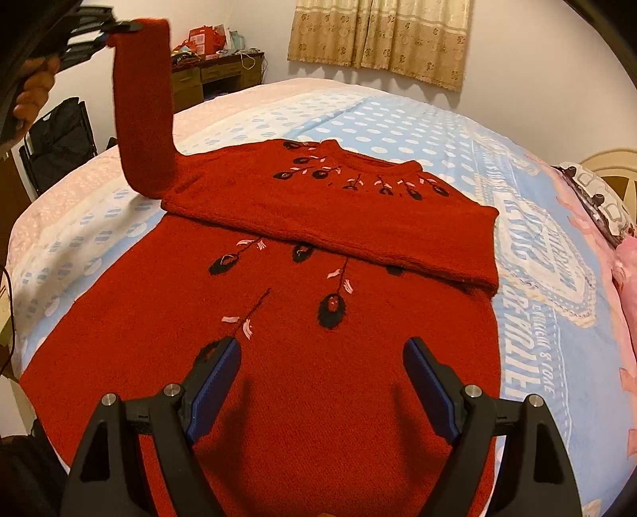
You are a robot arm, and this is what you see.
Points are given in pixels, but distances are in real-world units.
pixel (x=486, y=174) to pixel (x=388, y=300) straight line ... 437 mm.
pixel (x=123, y=186) z distance from camera ... 296 mm.
pixel (x=471, y=140)–pixel (x=191, y=338) distance ... 831 mm.
camera depth of pixel (x=471, y=140) ... 571 mm.
Distance (pixel (x=528, y=299), pixel (x=201, y=413)) ... 315 mm.
